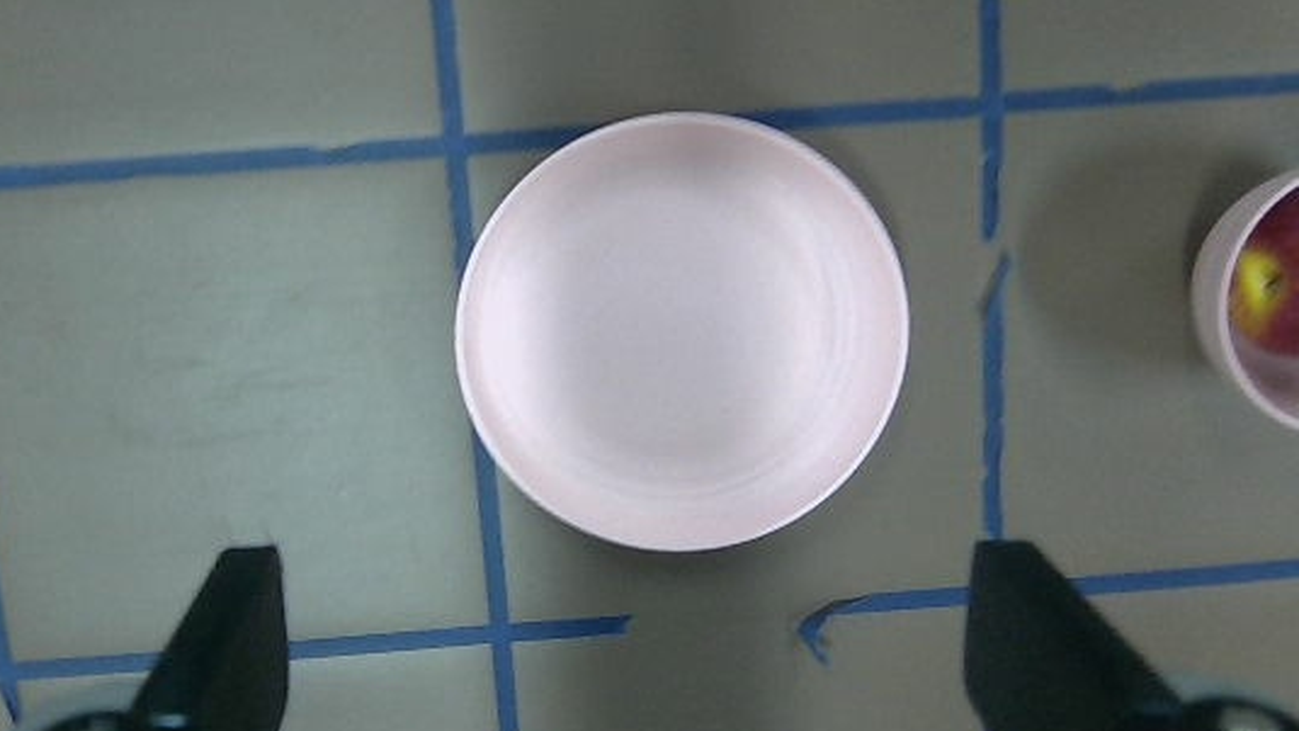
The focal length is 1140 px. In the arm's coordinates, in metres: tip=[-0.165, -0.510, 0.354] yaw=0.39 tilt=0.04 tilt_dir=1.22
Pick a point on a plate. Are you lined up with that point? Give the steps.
Plate: pixel (685, 312)
Where the gripper would land: (563, 245)
Offset right in the picture ≈ 0.055 m
Offset up in the picture ≈ -0.032 m
Picture right, in the arm's axes = (cos(yaw), sin(yaw)) = (cos(0.39), sin(0.39)) = (0.925, 0.380)
Picture up, in the arm's axes = (-sin(yaw), cos(yaw)) = (-0.380, 0.925)
Move = offset right · picture right + offset up · picture up = 0.055 · (0.925, 0.380) + (-0.032) · (-0.380, 0.925) = (0.063, -0.009) m
Target = tip + move = (-0.165, -0.510) + (0.063, -0.009) = (-0.102, -0.519) m
Distance to move = √(0.063² + (-0.009)²) = 0.064 m
Lined up (within 0.02 m)? 0.064 ≥ 0.02, so no
